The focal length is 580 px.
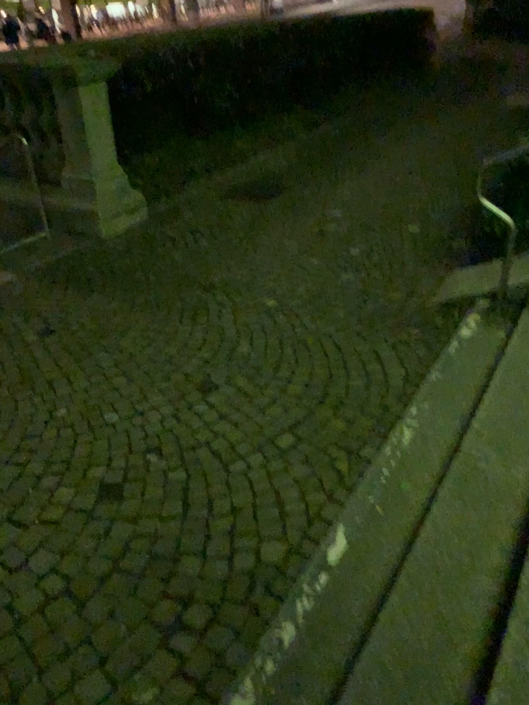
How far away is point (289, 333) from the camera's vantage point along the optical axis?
3664 millimetres

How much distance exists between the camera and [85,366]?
136 inches

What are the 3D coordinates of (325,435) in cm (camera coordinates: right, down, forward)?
(30, 43, 280)

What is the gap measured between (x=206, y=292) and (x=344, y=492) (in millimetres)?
2174

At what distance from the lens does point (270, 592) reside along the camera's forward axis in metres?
2.04

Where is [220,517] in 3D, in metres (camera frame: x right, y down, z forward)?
(-0.17, 0.70, 2.37)

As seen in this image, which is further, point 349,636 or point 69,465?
point 69,465

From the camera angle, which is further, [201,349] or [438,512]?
[201,349]

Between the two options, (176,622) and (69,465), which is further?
(69,465)

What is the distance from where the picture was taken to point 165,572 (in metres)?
2.16

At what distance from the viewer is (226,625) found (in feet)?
6.40

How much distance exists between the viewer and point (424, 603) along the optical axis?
5.76 feet

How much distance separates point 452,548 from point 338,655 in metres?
0.50

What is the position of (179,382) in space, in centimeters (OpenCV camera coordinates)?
(-47, 21, 326)

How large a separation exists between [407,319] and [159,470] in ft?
6.27

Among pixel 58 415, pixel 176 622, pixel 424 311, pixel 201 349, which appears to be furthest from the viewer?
pixel 424 311

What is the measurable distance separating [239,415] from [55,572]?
1.15m

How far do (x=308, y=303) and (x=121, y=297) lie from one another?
136 centimetres

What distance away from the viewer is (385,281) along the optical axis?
4250 mm

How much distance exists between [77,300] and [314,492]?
8.44 ft

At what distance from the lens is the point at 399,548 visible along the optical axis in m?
2.05

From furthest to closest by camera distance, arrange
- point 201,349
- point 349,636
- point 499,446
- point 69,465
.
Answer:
point 201,349 > point 69,465 > point 499,446 > point 349,636

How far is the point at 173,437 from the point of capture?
2.85 metres
